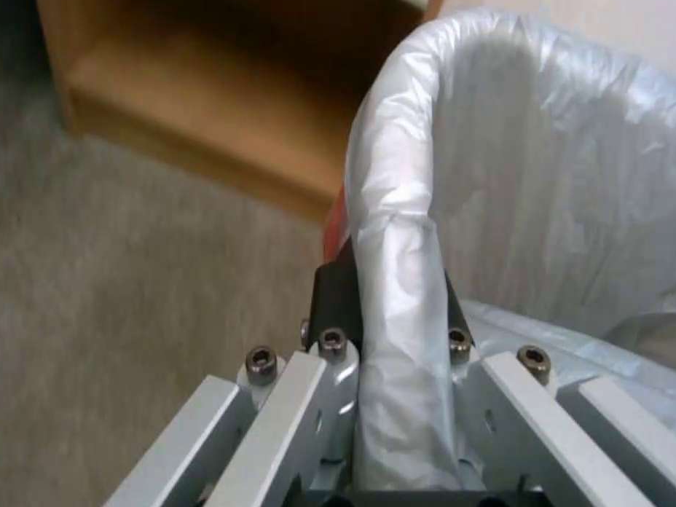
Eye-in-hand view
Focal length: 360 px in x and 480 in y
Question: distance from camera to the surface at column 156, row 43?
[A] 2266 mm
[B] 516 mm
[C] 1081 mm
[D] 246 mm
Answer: B

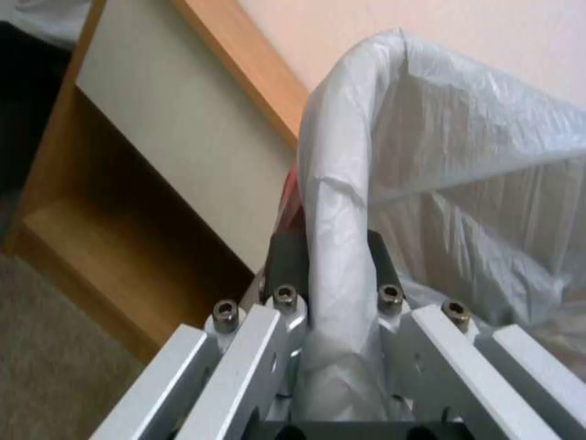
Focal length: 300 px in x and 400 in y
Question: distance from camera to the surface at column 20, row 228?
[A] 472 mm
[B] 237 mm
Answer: A

